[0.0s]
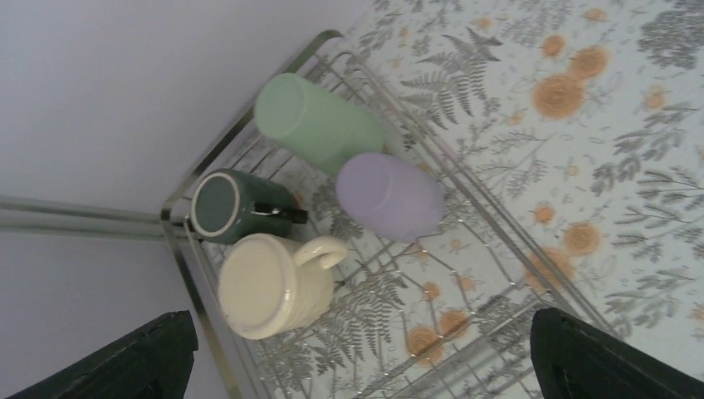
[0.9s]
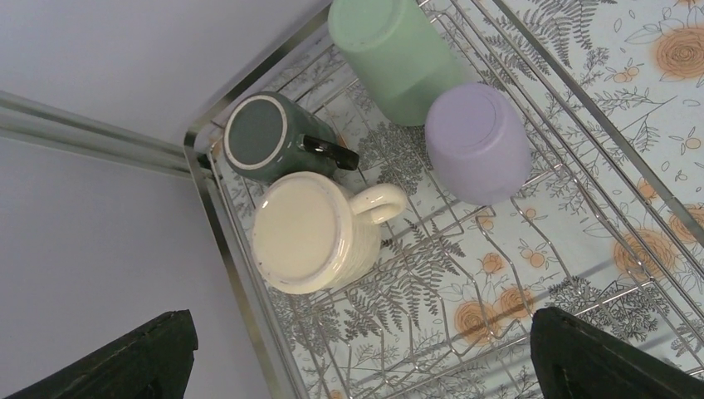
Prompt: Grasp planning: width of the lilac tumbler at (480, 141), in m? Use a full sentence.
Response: Measured across, the lilac tumbler at (480, 141) comes to 0.067m.

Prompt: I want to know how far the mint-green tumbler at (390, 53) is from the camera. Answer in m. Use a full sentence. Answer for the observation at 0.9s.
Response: In camera coordinates, the mint-green tumbler at (390, 53) has a depth of 0.253m.

